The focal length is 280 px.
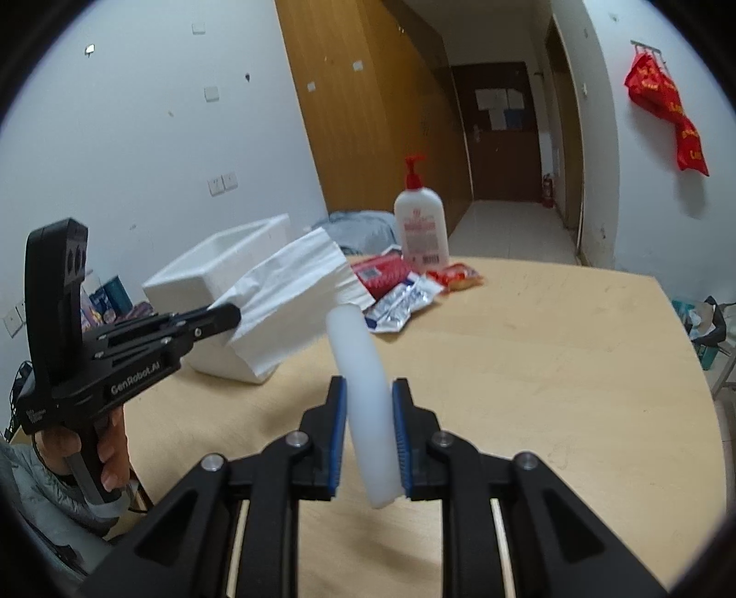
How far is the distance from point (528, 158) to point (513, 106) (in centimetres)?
75.6

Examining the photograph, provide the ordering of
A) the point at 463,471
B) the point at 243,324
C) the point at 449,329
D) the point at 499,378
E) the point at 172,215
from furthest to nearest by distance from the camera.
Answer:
the point at 172,215 > the point at 449,329 > the point at 499,378 > the point at 243,324 > the point at 463,471

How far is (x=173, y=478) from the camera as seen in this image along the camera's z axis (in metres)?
0.221

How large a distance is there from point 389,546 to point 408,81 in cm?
237.7

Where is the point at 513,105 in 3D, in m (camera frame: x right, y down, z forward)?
(1.904, -2.740, 2.587)

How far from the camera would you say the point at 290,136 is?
4.941ft

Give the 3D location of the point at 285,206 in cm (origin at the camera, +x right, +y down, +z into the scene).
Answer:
(-51.4, -65.2, 159.4)

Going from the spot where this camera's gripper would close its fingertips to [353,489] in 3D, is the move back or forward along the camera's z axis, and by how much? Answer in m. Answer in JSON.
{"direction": "forward", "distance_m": 0.071}

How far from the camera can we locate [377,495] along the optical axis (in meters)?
0.095

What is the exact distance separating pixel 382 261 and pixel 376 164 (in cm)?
140.3

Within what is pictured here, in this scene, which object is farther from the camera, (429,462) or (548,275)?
(548,275)

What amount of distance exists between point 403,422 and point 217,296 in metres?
0.250

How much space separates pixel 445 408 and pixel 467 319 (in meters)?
0.145

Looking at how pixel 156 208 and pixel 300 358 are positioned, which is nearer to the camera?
pixel 300 358

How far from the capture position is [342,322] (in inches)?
5.88

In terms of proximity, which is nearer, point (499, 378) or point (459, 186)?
point (499, 378)

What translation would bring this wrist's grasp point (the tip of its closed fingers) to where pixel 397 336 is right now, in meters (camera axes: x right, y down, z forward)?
(0.035, -0.006, 0.230)

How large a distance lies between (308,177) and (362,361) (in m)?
1.890

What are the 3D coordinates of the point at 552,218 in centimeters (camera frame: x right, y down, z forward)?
(213.8, -109.8, 264.4)

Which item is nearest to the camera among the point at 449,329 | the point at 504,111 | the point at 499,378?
the point at 499,378

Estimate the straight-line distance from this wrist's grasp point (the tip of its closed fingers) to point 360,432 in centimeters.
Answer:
2.3

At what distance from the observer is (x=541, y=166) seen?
2.904 meters

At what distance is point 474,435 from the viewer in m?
0.218

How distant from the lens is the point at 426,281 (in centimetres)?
40.3

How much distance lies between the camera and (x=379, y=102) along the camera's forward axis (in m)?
1.307

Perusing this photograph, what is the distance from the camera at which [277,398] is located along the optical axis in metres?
0.308

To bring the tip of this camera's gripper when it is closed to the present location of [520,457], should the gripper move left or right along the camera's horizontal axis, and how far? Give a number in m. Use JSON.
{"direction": "right", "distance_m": 0.041}
